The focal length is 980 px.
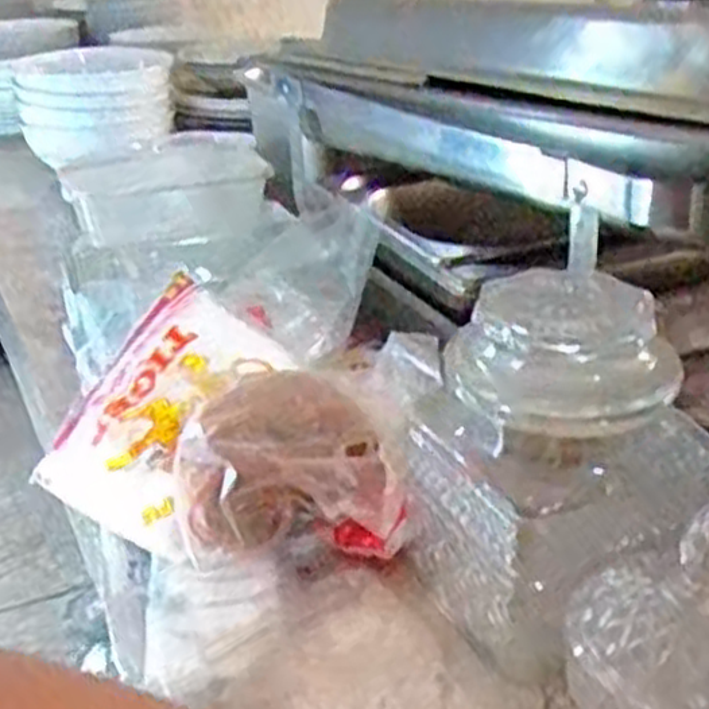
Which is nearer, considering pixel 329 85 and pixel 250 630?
pixel 250 630

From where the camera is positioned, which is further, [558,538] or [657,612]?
[558,538]

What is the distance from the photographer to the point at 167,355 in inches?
23.43

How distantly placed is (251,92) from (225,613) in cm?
70.6

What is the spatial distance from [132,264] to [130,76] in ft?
1.751

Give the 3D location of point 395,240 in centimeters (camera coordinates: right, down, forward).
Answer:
(2.8, -7.8, 66.9)

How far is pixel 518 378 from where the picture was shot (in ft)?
1.371

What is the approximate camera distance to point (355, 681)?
44.7cm

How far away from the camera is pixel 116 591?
511 millimetres

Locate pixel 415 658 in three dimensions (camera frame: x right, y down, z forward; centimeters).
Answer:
(2.9, 14.2, 46.0)

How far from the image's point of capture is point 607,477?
1.333 ft

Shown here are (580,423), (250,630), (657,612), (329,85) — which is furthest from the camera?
(329,85)

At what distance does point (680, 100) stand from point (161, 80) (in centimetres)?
91.4

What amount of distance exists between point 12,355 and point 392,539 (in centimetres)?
88.3

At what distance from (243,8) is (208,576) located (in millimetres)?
1682

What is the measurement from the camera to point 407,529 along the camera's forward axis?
1.628 ft

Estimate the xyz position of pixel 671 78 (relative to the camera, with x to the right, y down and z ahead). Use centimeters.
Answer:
(16.7, -14.5, 51.3)

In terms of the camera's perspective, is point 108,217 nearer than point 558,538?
No

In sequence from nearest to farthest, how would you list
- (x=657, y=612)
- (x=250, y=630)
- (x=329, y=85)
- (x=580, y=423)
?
(x=657, y=612)
(x=580, y=423)
(x=250, y=630)
(x=329, y=85)

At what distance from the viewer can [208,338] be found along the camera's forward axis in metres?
0.597

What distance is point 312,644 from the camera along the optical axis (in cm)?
46.3

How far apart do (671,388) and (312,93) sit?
0.484m

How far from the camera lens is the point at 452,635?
47.1cm
